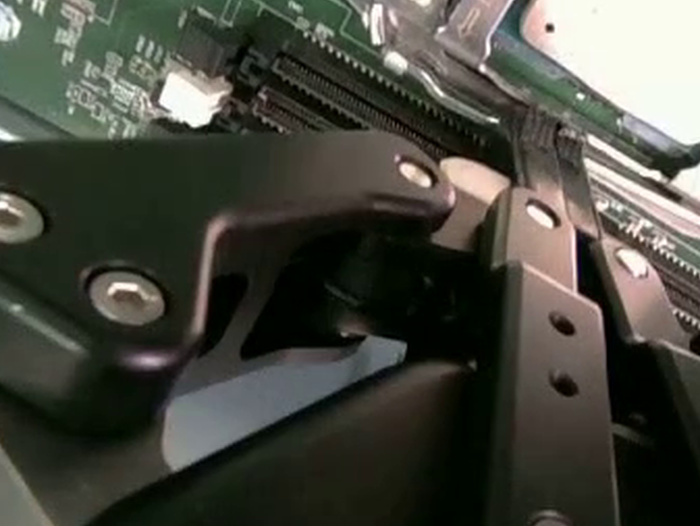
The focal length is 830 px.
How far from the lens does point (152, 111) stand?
0.568 ft

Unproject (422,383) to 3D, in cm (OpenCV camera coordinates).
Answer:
(0.8, 1.3, 9.0)

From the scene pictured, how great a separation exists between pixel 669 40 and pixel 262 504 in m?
0.102

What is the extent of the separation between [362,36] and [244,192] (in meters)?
0.066

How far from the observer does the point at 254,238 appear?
0.095 metres

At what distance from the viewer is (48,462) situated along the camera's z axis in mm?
73

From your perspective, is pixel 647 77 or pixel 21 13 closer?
pixel 647 77

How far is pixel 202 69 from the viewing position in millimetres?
144

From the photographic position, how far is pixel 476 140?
157 millimetres

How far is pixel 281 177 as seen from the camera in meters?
0.102

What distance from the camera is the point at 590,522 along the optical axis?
0.229ft

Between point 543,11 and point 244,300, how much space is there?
70 mm

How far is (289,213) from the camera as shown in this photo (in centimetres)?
9.8

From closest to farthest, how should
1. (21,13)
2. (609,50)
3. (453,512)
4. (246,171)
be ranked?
(453,512) → (246,171) → (609,50) → (21,13)

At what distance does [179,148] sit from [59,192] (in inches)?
0.70

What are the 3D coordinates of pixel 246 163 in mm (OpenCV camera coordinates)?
(-12, -12, 101)

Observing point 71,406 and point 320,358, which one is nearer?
point 71,406

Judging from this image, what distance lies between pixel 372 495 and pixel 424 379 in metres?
0.020

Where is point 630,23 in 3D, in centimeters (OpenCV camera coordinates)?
(4.5, -3.9, 13.0)

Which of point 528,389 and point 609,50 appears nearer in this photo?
point 528,389

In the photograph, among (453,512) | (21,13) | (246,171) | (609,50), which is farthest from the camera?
(21,13)

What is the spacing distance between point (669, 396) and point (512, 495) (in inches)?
1.46

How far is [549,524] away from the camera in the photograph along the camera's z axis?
68 mm
